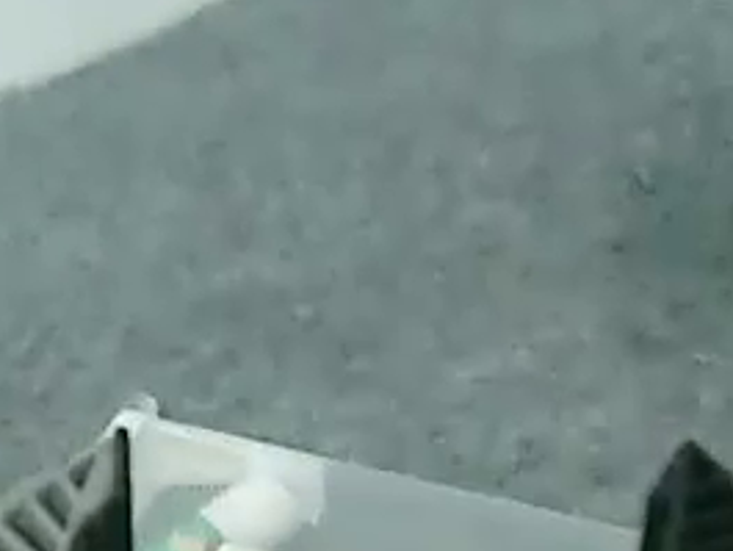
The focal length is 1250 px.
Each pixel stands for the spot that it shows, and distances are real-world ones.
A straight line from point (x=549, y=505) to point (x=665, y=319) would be 2.6 inches long.
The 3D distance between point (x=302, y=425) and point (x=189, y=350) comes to 1.8 inches.
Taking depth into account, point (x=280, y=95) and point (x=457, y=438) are 6.3 inches apart.
